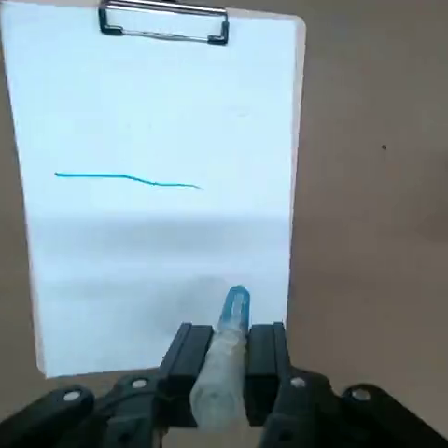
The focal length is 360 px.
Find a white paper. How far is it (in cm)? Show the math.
Position in the image: (131, 113)
Opposite edges: (22, 189), (294, 189)
Size in pixels = 294 - 22 = 272 px
Actual size ≈ 22.0 cm
Distance = focal length * actual size / size in pixels = 360 * 22.0 / 272 = 29.1 cm
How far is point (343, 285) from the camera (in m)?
0.35
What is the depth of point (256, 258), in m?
0.33
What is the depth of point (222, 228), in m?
0.32
